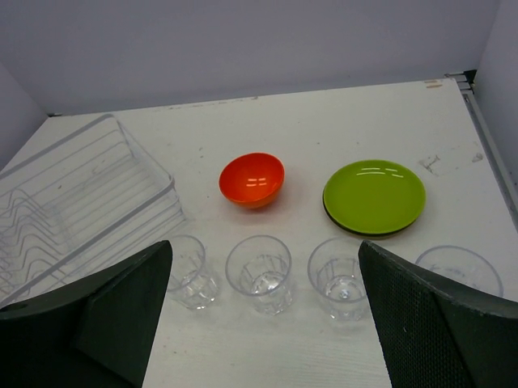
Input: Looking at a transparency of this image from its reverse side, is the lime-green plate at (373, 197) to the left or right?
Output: left
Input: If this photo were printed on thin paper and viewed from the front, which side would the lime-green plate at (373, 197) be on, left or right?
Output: right
